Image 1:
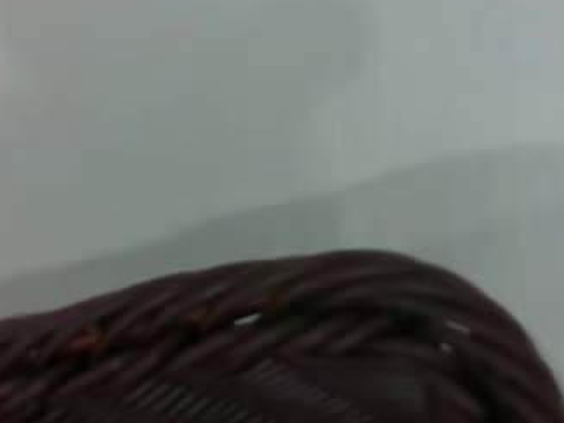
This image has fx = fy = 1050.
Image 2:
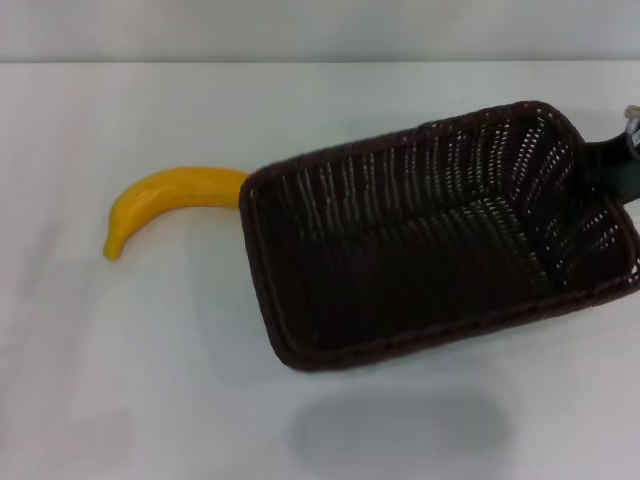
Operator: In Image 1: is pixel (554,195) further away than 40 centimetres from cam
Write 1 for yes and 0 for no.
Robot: 0
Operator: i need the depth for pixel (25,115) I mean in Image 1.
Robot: 32.7 centimetres.
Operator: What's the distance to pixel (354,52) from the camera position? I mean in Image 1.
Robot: 30.4 centimetres.
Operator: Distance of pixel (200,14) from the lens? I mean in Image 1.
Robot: 31.5 centimetres.
